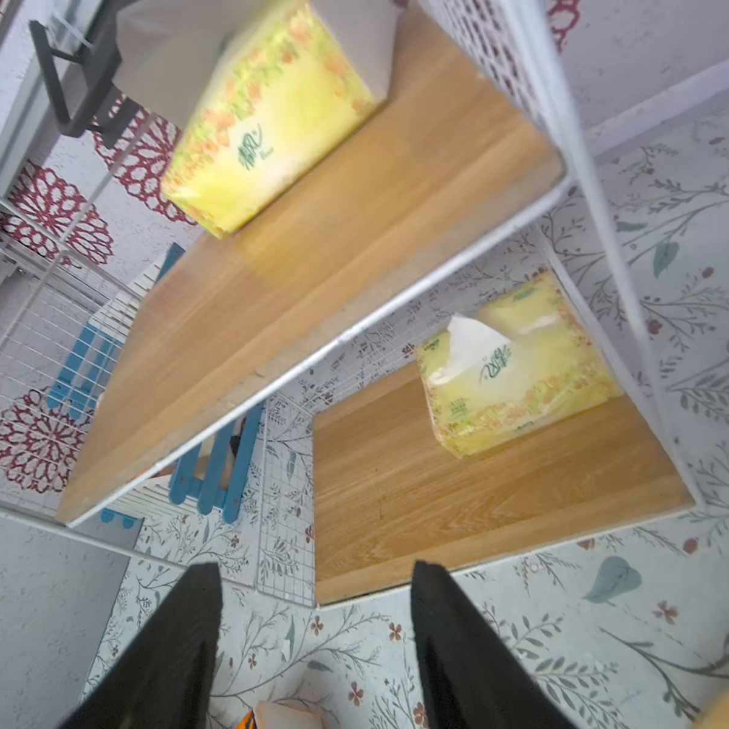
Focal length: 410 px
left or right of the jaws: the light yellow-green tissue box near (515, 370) right
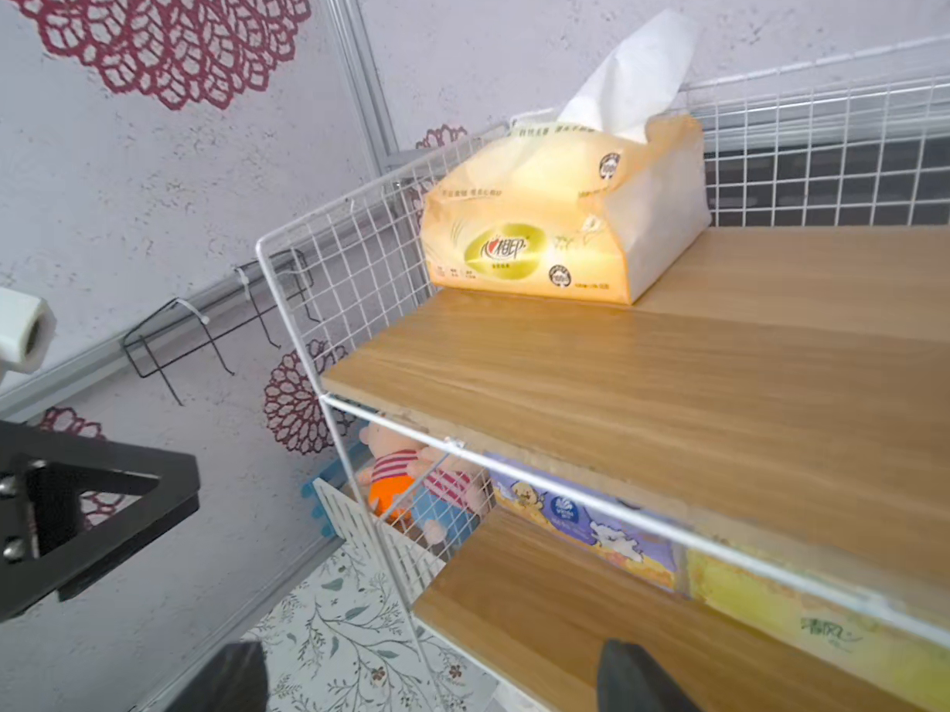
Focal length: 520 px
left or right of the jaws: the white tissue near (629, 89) right
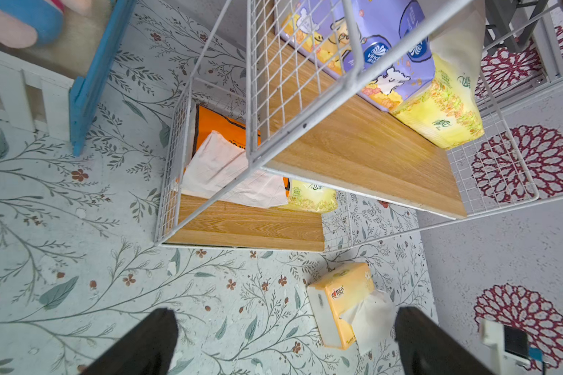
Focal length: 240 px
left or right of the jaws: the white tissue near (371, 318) right
